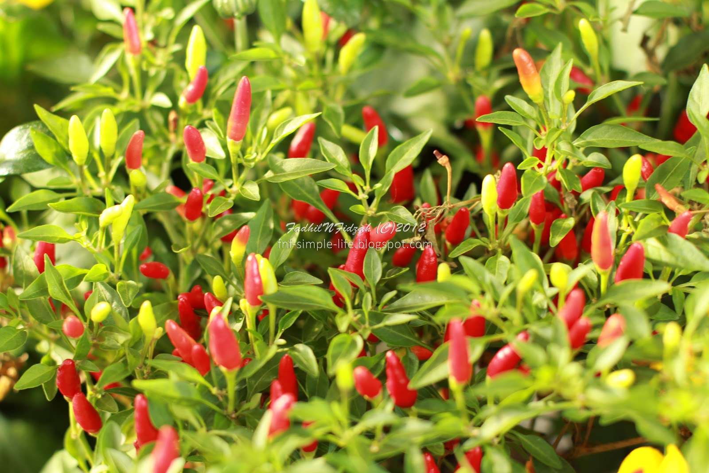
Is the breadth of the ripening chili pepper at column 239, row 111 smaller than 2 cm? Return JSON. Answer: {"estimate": true}
